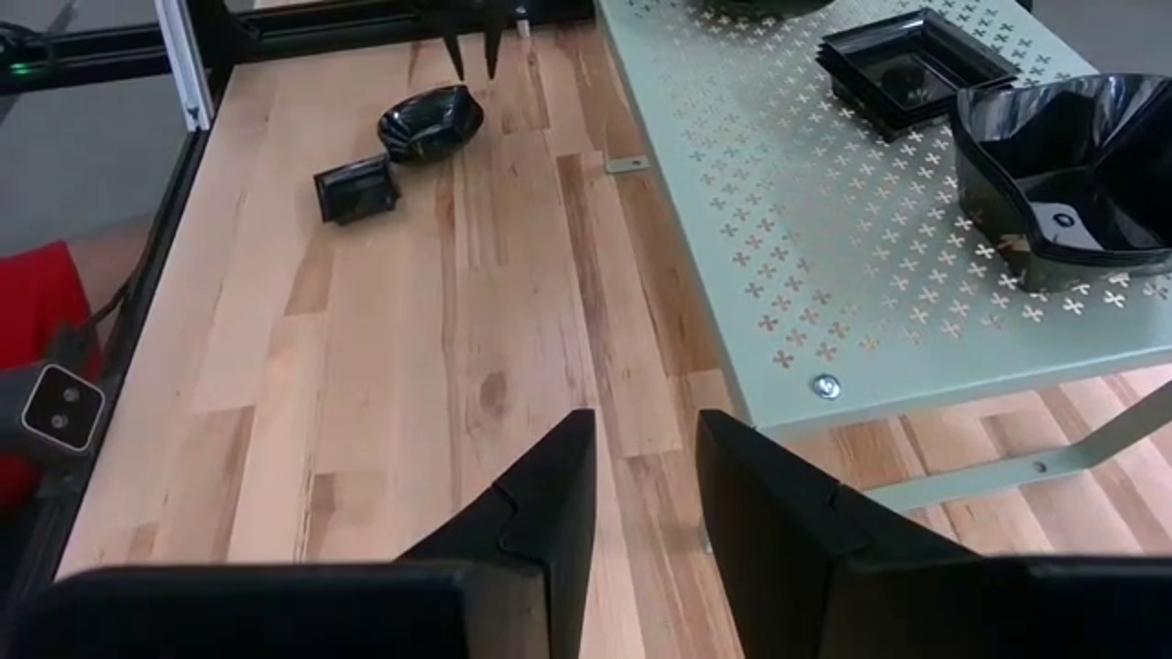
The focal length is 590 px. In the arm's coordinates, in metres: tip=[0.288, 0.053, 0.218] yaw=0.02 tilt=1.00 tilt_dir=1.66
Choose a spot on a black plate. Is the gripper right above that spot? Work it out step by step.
Black plate: pixel (912, 55)
Spot straight below the gripper: (666, 642)
Offset right in the image ≈ 0.137 m
Offset up in the image ≈ 0.225 m
Image right, in the arm's axes = (cos(yaw), sin(yaw)) = (cos(0.02), sin(0.02)) = (1.000, 0.020)
Image up, in the arm's axes = (-sin(yaw), cos(yaw)) = (-0.020, 1.000)
Move = offset right × image right + offset up × image up = 0.137 × (1.000, 0.020) + 0.225 × (-0.020, 1.000) = (0.133, 0.228) m
Target = tip + move = (0.288, 0.053) + (0.133, 0.228) = (0.421, 0.281) m
Distance to move = √(0.133² + 0.228²) = 0.264 m
Lined up (within 0.02 m)? 0.264 ≥ 0.02, so no
